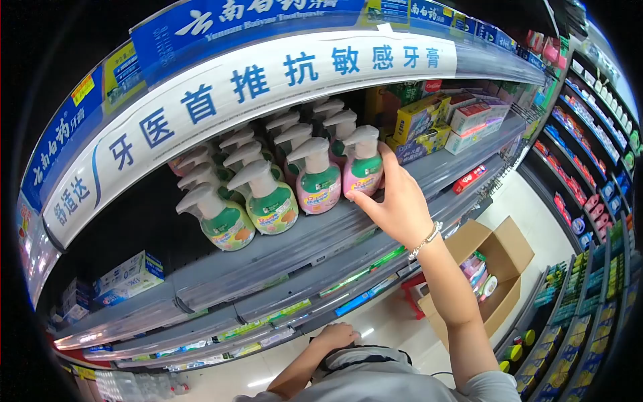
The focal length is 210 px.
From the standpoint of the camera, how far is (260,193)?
20.9cm

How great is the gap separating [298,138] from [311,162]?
42 mm

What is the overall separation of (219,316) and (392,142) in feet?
1.822

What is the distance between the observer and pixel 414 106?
0.899 ft

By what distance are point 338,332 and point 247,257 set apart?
1.113 feet

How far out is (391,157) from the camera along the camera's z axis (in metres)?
0.255

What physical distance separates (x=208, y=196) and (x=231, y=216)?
43 mm

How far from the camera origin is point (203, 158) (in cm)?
22.1

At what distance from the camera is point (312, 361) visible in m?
0.366

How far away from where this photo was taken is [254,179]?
0.193m

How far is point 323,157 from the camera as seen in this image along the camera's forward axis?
0.224 metres

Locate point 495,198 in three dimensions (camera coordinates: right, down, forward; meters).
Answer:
(1.754, -0.048, 1.725)

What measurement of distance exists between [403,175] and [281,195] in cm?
15.9

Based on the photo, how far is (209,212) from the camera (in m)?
0.195

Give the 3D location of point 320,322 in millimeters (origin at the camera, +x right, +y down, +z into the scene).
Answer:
(-86, 775, 1177)

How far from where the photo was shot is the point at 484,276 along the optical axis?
2.921 ft

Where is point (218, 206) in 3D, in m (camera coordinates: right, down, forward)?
(-0.126, 0.005, 0.200)
